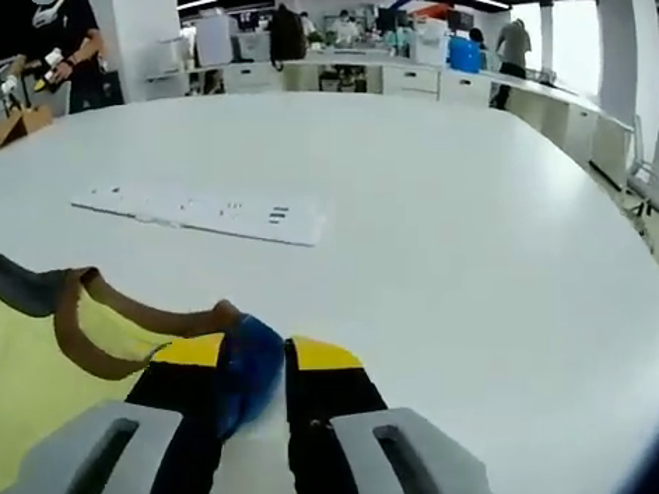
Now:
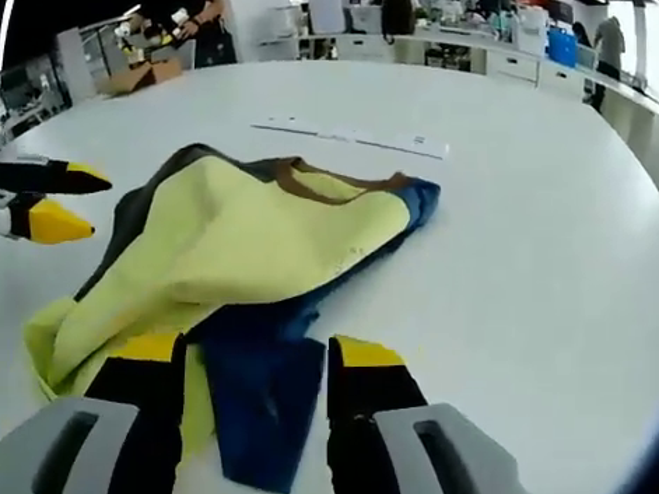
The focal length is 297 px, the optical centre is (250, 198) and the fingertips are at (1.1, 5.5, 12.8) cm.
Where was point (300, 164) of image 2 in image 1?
[91, 281]
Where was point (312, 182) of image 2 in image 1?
[95, 325]
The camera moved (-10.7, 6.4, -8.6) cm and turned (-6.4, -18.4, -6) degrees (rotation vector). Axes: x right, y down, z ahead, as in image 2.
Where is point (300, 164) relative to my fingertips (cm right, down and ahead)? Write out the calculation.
Same point in image 1: (91, 281)
Lens distortion: too large to triangulate
Depth by eye ≈ 31.4 cm
Right of the camera = (x − centre x) × depth ÷ focal length = (300 − 250) × 31.4 ÷ 297 = 5.3 cm
Down from the camera = (y − centre y) × depth ÷ focal length = (164 − 198) × 31.4 ÷ 297 = -3.6 cm
Offset = (right, down, depth) − fingertips = (5.3, -3.6, 31.4) − (1.1, 5.5, 12.8) = (4.2, -9.1, 18.6) cm
Between the fingers? no
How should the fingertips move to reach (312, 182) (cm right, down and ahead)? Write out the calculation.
Same point in image 1: (95, 325)
Lens distortion: too large to triangulate
Depth by eye ≈ 27.8 cm
Right of the camera = (x − centre x) × depth ÷ focal length = (312 − 250) × 27.8 ÷ 297 = 5.8 cm
Down from the camera = (y − centre y) × depth ÷ focal length = (182 − 198) × 27.8 ÷ 297 = -1.5 cm
Offset = (right, down, depth) − fingertips = (5.8, -1.5, 27.8) − (1.1, 5.5, 12.8) = (4.7, -7.0, 15.0) cm
Between the fingers? no
